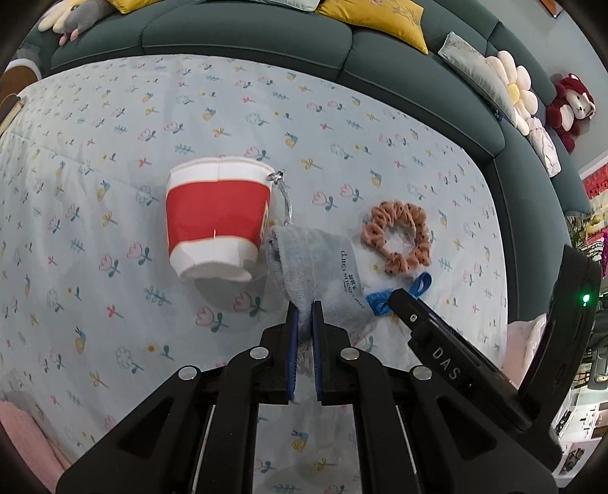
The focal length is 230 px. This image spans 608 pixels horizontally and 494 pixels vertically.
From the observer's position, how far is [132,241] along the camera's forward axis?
15.2 centimetres

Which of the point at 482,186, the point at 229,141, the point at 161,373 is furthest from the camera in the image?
the point at 482,186

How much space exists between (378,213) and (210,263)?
0.149 meters

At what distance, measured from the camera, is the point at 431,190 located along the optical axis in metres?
0.256

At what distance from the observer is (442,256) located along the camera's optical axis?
22.8 cm

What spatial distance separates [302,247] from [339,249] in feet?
0.093

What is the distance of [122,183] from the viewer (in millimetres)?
162

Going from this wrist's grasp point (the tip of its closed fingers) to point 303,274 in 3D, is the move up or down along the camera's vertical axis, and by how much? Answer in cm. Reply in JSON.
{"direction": "up", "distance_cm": 1.9}

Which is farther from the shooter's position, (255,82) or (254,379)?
(255,82)

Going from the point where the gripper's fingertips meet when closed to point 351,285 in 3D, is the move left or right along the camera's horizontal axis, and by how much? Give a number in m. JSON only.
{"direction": "right", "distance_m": 0.031}

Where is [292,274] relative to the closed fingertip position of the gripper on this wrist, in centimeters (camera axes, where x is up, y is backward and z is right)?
(1.9, -0.1, -0.7)

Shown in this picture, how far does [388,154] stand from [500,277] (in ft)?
0.796

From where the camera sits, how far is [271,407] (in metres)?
0.142

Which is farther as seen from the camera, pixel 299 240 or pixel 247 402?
pixel 299 240

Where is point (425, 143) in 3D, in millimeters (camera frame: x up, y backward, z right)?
(155, -291, 180)

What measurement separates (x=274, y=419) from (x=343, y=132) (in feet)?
0.956

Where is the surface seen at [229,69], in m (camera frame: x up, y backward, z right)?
(0.247, -0.243, -0.105)

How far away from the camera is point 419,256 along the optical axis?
0.657 ft

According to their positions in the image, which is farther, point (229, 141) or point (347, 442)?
point (229, 141)

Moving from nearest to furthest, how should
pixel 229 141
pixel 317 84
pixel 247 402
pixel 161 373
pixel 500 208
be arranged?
pixel 247 402, pixel 161 373, pixel 229 141, pixel 317 84, pixel 500 208

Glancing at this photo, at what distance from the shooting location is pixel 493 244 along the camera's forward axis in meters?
0.267

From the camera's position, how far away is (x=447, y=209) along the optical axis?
0.254 metres

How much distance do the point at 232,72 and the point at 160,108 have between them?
4.41 inches

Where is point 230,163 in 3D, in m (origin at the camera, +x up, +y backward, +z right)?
(0.062, -0.159, -0.055)

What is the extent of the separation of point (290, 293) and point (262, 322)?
52 millimetres

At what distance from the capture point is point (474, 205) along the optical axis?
0.915 ft

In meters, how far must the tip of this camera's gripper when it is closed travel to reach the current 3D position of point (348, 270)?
0.041
